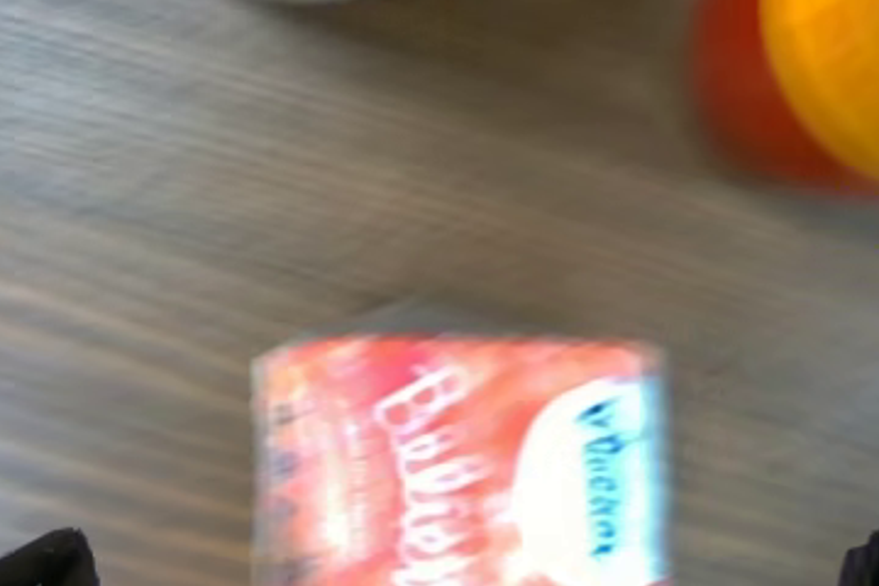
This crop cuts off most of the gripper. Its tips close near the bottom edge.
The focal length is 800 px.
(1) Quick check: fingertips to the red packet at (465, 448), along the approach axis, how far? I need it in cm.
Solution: 4.0 cm
